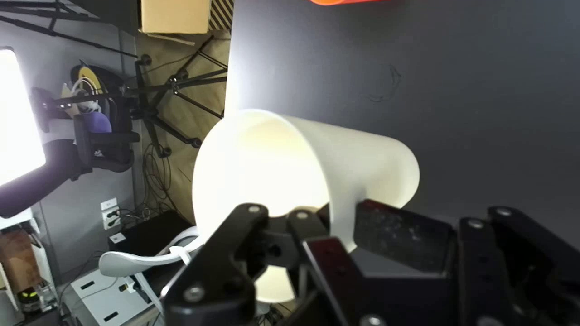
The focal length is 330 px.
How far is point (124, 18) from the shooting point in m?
1.302

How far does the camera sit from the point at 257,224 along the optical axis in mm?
120

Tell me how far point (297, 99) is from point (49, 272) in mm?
2653

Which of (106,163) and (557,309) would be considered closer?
(557,309)

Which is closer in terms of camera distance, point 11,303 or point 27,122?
point 27,122

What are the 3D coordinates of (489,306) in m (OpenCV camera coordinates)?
(0.044, 0.032, 0.074)

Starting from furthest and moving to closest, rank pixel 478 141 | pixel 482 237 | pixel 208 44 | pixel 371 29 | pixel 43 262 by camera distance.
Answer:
1. pixel 43 262
2. pixel 208 44
3. pixel 371 29
4. pixel 478 141
5. pixel 482 237

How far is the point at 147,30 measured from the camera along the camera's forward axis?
50.10 inches

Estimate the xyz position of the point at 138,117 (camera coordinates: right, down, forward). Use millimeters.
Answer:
(-958, -296, 2082)

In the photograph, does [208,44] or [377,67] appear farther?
[208,44]

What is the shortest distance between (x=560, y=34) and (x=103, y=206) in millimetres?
2874

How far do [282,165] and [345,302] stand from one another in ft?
0.498

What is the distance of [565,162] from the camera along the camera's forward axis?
0.364 meters

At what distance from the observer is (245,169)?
0.215 m

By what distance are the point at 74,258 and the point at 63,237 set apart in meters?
0.241

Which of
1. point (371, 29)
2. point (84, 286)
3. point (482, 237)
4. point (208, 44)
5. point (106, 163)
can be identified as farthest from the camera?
point (84, 286)

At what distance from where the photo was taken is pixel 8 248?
219.8 cm

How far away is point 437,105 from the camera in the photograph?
1.401 feet

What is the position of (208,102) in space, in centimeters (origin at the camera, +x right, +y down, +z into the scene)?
(-48.1, -36.0, 192.0)

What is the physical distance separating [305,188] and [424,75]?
0.283 meters

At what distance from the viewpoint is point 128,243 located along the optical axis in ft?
7.420

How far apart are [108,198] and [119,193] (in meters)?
0.095

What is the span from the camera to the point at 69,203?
7.700 feet
